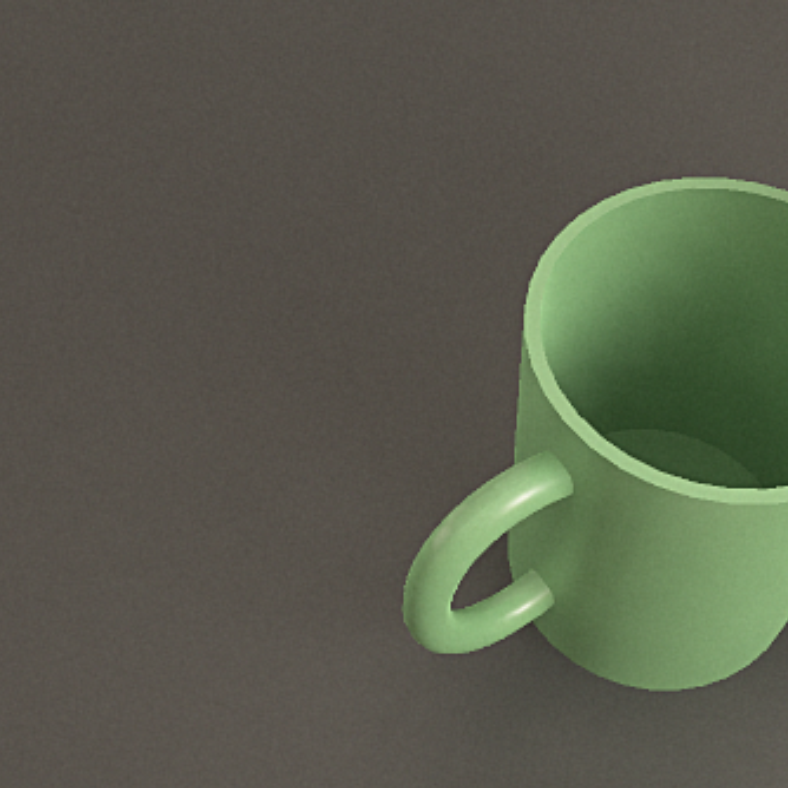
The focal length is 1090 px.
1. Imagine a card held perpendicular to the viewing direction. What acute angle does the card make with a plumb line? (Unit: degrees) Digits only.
56
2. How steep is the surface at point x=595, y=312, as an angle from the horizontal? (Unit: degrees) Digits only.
90
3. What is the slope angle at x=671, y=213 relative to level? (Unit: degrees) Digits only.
90
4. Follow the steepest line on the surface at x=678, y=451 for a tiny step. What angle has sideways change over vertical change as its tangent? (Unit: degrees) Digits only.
90
